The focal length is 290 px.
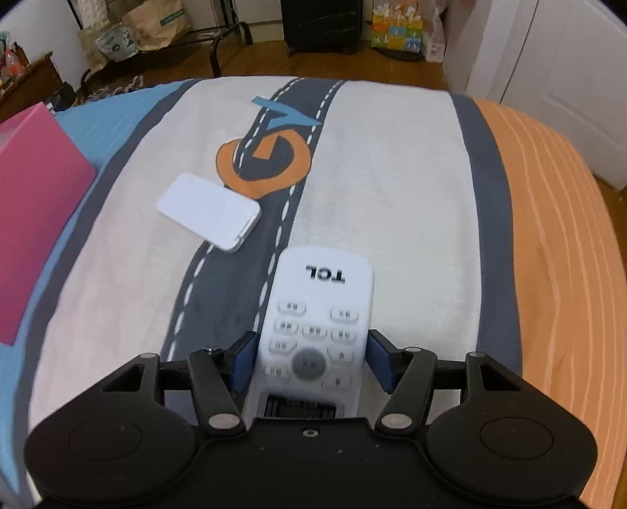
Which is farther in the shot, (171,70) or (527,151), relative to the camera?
(171,70)

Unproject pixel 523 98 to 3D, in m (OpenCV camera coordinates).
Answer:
(0.796, -0.649, 0.708)

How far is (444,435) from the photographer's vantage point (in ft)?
0.160

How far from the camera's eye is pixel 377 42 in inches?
41.93

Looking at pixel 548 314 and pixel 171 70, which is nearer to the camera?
pixel 548 314

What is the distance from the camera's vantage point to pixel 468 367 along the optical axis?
78 millimetres

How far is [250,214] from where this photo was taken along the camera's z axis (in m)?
0.189

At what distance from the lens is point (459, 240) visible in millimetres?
170

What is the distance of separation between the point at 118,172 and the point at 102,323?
151 mm

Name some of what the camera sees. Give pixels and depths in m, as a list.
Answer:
- flat white box [209, 211]: 0.191 m
- white remote [319, 320]: 0.121 m
- bed [391, 195]: 0.196 m

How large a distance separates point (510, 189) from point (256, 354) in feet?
0.745

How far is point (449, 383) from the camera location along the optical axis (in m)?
0.084

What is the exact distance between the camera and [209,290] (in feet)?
0.546

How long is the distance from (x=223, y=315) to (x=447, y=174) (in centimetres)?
19.4

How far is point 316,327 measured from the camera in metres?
0.120

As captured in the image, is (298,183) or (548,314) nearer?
(548,314)

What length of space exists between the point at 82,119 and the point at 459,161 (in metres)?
0.531

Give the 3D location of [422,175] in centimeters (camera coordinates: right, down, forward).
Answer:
(8.8, -7.6, 20.4)
